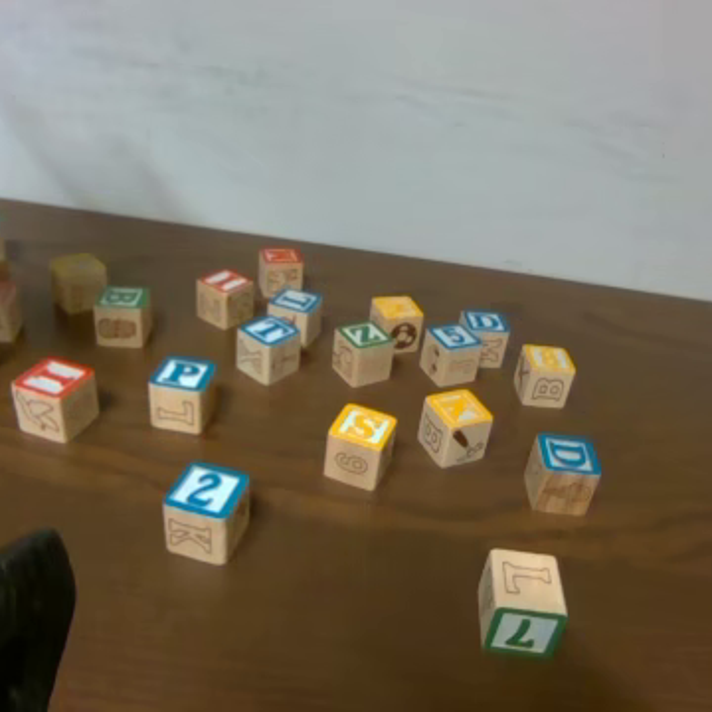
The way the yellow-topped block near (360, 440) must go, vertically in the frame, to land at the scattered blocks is up.
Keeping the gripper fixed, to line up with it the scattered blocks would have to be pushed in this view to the right.
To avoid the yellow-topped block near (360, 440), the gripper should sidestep right.
